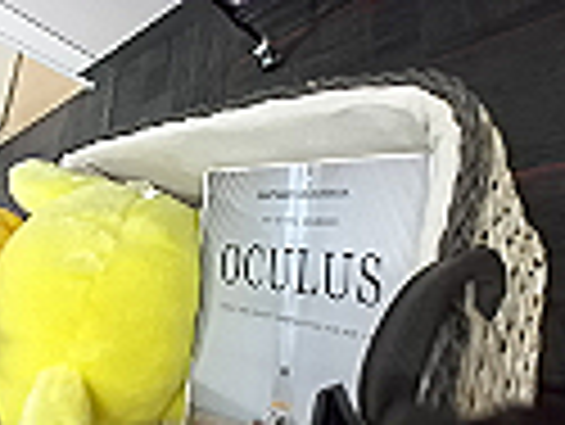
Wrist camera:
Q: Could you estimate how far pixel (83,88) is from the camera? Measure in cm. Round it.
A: 217 cm
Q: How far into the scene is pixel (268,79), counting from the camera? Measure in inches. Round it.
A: 52 in
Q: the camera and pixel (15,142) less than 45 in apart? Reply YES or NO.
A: NO
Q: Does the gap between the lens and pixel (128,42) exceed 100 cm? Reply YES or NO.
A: YES
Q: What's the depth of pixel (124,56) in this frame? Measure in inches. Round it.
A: 74 in
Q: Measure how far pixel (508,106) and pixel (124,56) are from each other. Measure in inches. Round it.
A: 66 in
